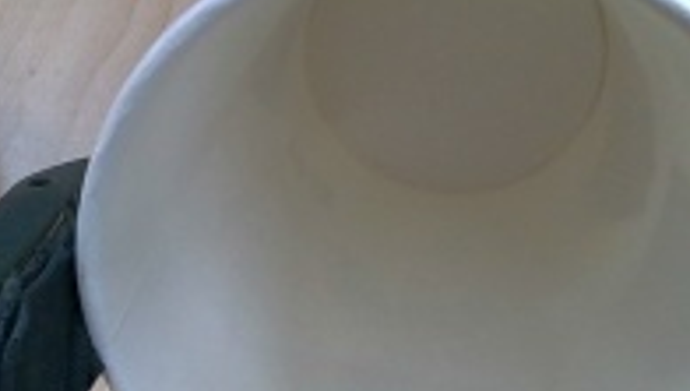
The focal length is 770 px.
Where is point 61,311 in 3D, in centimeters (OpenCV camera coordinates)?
(-2.9, 1.2, 7.6)

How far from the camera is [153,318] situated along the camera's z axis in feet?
0.27

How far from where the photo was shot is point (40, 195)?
81 millimetres

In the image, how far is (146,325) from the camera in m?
0.08

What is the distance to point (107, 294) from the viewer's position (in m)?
0.08

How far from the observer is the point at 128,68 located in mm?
255

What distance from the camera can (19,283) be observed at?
0.225 ft

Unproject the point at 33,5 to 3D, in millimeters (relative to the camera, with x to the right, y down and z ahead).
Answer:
(-106, -65, 255)

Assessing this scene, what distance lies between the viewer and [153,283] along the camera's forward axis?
8.4cm

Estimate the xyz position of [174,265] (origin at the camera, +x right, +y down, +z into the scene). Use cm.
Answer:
(-2.0, 0.8, 8.8)

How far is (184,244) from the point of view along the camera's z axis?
90mm

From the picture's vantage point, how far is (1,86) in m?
0.24
